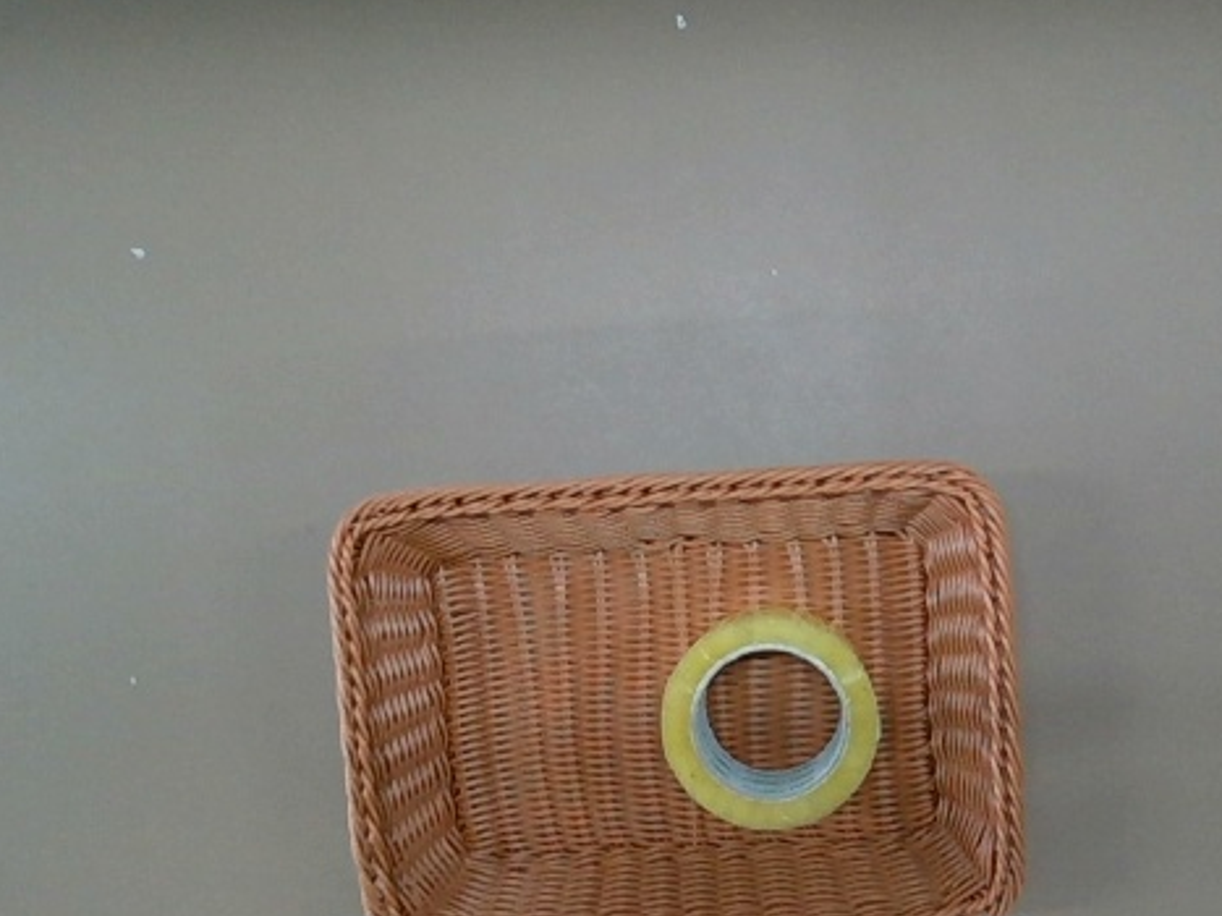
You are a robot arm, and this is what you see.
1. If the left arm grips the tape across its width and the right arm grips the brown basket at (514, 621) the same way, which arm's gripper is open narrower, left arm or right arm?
Left arm
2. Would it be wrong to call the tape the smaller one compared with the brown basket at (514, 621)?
No
